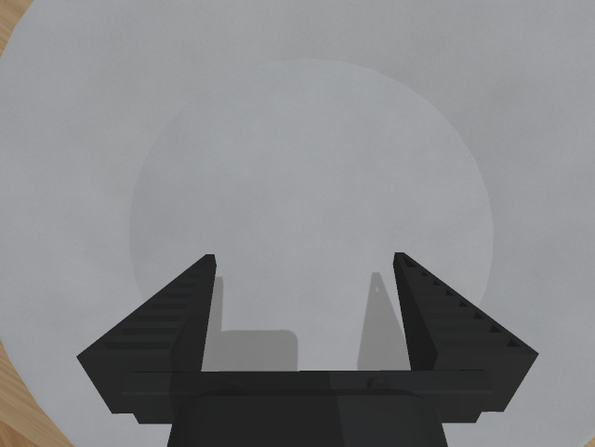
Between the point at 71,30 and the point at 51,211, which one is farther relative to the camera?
the point at 51,211

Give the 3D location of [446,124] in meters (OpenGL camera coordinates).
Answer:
(0.057, 0.038, -0.152)

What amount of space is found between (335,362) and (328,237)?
5.7 cm

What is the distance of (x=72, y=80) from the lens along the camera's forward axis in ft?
0.49

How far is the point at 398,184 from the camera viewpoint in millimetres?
159

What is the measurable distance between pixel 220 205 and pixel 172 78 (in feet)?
0.17

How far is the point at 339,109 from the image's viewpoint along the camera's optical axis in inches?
6.08

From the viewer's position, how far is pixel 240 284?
17.3 cm

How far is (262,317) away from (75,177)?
0.314 feet

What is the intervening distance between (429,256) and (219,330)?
0.314 ft

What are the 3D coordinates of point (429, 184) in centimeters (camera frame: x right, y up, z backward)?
(5.2, 1.5, -15.8)

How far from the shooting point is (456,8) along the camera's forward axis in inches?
5.36

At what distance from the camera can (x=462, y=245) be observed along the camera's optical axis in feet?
0.53

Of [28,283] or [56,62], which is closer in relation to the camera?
[56,62]

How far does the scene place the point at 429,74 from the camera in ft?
0.48

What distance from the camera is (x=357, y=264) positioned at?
0.547ft
